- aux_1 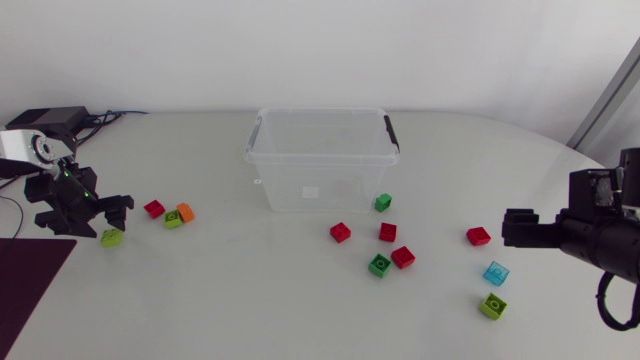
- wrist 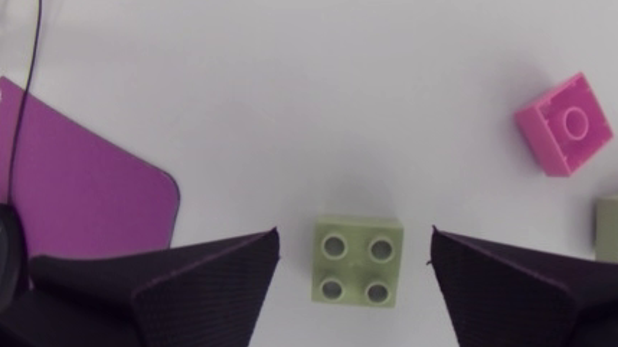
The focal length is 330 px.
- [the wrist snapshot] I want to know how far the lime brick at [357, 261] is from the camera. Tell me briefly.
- Roughly 11.2 cm.
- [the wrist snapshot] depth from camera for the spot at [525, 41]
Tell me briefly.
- Estimated at 11.6 cm.
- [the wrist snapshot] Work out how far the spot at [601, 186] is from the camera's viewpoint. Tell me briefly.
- 10.9 cm from the camera.
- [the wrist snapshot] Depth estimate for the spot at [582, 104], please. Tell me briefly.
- 9.4 cm, roughly.
